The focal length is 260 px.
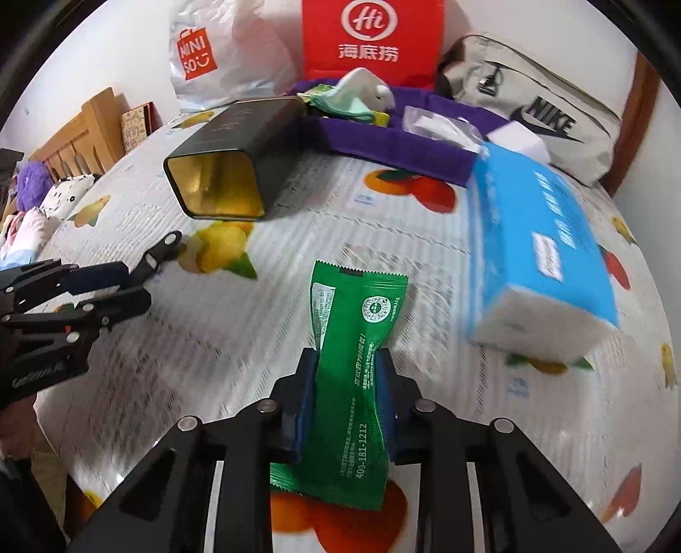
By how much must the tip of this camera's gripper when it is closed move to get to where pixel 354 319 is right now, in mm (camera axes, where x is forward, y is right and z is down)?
(5, 3, -21)

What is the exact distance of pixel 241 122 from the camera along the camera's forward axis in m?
0.16

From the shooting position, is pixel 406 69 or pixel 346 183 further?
pixel 406 69

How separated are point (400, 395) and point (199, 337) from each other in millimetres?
113

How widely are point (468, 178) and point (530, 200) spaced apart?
0.326 feet

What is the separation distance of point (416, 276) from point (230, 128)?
16.9 cm

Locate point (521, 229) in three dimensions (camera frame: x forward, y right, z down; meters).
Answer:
(0.110, 0.089, -0.031)

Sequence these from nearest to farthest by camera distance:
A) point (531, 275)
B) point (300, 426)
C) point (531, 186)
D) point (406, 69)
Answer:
point (300, 426)
point (531, 275)
point (531, 186)
point (406, 69)

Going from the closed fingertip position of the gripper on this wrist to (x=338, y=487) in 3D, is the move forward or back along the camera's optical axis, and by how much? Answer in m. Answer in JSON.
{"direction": "back", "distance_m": 0.042}

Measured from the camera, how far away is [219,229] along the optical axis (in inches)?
7.11

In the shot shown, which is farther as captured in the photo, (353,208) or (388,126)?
(388,126)

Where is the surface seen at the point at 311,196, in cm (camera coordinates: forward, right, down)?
(20.1, -2.8, -7.5)

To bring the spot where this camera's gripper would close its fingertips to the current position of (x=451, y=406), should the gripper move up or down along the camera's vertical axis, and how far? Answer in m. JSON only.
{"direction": "down", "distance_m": 0.023}

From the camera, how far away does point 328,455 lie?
0.311 ft

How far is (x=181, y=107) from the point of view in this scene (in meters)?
0.36

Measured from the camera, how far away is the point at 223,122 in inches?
6.38

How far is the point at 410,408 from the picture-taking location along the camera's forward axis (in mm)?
79

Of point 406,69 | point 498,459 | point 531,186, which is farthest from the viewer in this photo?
point 406,69

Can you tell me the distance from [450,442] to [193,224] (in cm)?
22.0

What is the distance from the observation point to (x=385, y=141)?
21.2 cm

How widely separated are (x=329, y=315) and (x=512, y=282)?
90 millimetres

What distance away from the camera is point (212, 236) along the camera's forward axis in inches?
6.93

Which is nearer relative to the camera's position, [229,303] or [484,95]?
[229,303]

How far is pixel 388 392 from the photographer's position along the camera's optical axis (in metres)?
0.09

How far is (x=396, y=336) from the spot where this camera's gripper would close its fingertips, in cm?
2.9

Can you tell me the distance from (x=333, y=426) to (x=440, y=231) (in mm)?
152

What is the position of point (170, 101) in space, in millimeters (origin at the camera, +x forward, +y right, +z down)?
(484, -508, -544)
